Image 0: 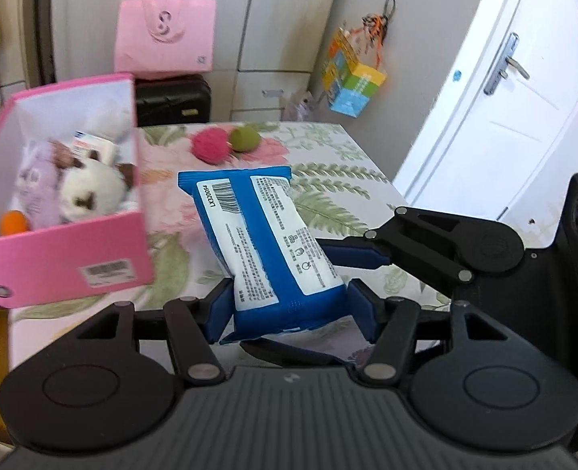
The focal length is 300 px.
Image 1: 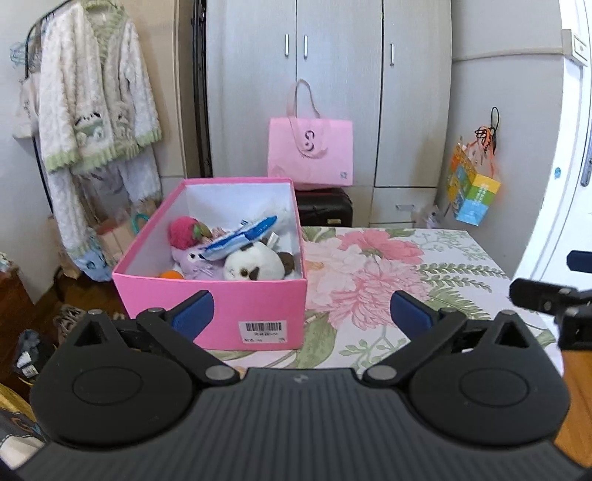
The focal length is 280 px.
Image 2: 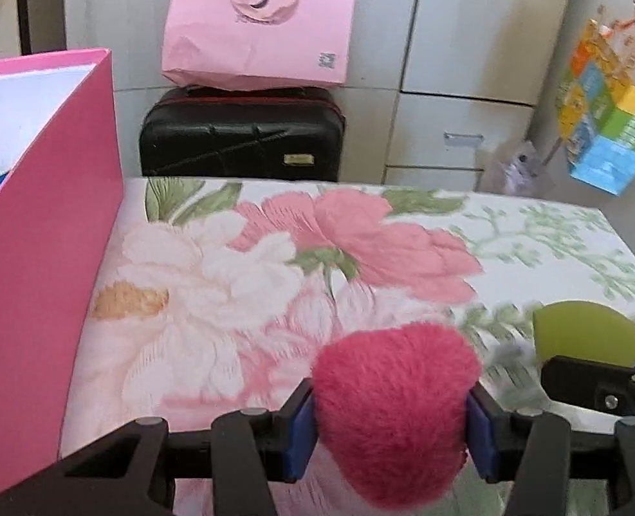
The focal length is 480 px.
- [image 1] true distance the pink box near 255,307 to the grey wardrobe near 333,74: 38 inches
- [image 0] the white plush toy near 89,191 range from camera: 10 inches
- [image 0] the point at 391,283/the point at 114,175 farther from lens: the point at 391,283
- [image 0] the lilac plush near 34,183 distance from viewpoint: 10 inches
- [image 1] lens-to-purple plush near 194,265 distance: 15 inches
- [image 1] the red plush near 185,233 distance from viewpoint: 16 inches
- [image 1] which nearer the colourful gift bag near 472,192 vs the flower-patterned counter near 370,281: the flower-patterned counter
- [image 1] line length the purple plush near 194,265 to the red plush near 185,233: 2 inches
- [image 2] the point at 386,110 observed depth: 39 inches
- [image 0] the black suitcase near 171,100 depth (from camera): 31 inches
